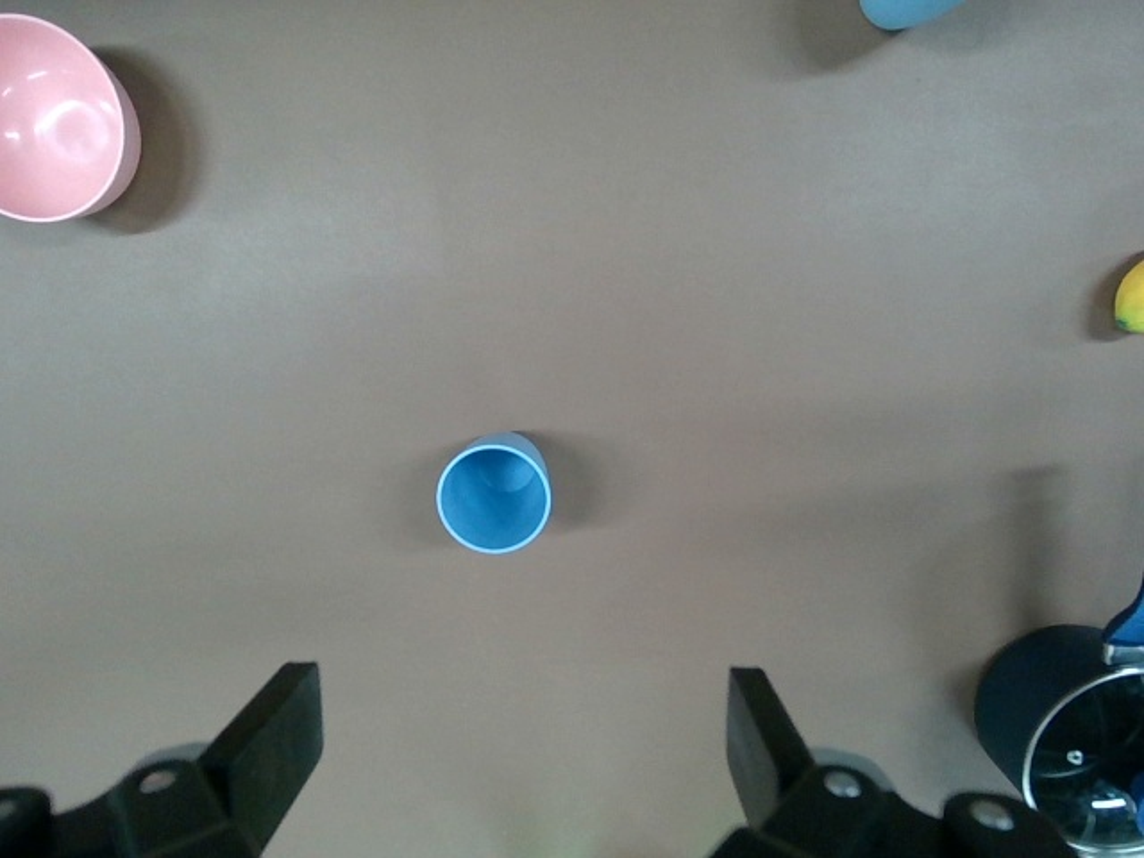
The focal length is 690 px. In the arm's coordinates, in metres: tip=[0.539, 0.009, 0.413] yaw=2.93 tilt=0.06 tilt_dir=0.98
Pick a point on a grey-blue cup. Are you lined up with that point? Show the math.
Grey-blue cup: at (494, 490)
Going straight down, the gripper lands at: (568, 420)
Error right in the image ≈ -0.062 m
Error up in the image ≈ -0.057 m
Image right, in the arm's axes = (cos(yaw), sin(yaw)) = (cos(2.93), sin(2.93)) = (-0.978, 0.210)
Image up, in the arm's axes = (-sin(yaw), cos(yaw)) = (-0.210, -0.978)
Move = error right × image right + error up × image up = -0.062 × (-0.978, 0.210) + (-0.057) × (-0.210, -0.978) = (0.073, 0.043) m
Target = tip + move = (0.539, 0.009) + (0.073, 0.043) = (0.612, 0.052) m
Length of the move = √(0.073² + 0.043²) = 0.085 m
Lined up (within 0.02 m)? 0.085 ≥ 0.02, so no
